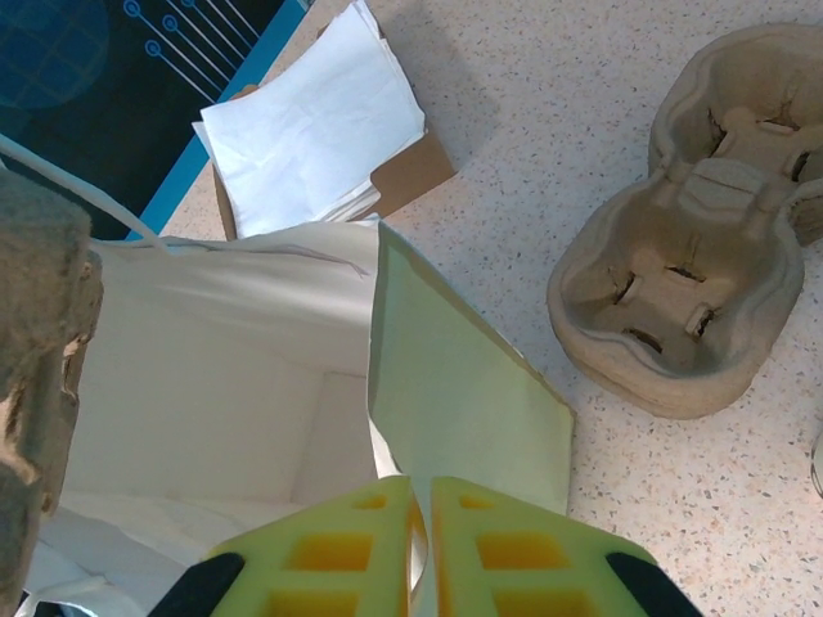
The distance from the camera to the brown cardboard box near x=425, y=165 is 423 millimeters.
